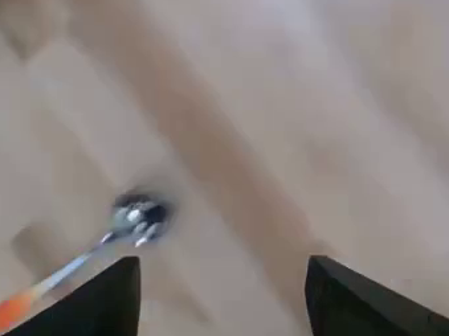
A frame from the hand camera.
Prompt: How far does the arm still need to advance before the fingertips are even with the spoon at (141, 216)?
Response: 0.153 m

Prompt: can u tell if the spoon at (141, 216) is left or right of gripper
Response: left

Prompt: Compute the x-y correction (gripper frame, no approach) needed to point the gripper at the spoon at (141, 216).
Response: 0.037 m left; 0.048 m down

